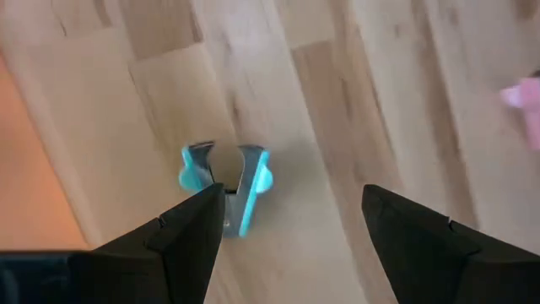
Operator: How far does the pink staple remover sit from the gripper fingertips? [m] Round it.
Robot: From the end effector fingertips to the pink staple remover it is 0.16 meters.
